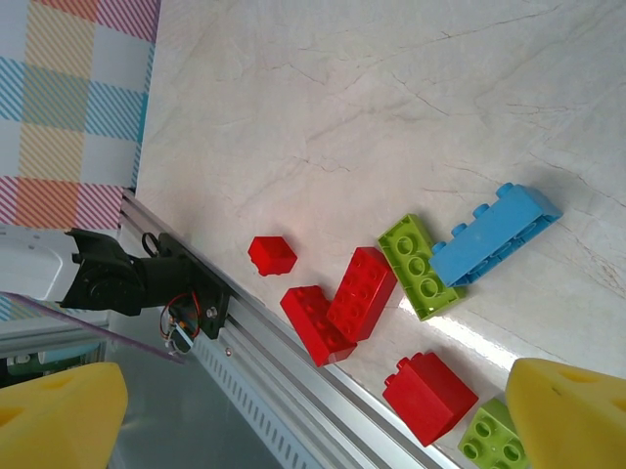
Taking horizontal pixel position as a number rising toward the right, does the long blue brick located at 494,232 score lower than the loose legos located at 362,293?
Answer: No
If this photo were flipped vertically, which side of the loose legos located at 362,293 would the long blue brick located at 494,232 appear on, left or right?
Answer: Right
